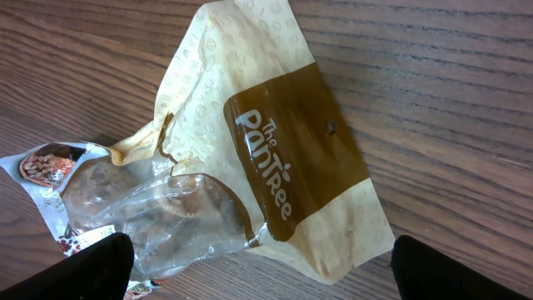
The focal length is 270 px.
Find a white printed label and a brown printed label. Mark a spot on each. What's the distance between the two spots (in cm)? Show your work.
White printed label: pixel (93, 233), depth ≈ 16.7 cm
Brown printed label: pixel (298, 153), depth ≈ 12.9 cm
Gap in the image plane ≈ 13.2 cm
Depth gap = 16.7 - 12.9 = 3.8 cm
Straight-line distance = √(gap in the image plane² + depth gap²) = √(13.2² + 3.8²) = 13.7 cm
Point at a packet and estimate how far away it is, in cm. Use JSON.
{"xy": [236, 177], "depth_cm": 12.7}
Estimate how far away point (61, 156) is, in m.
0.166
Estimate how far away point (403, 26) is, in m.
0.133
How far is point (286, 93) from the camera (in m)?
0.128
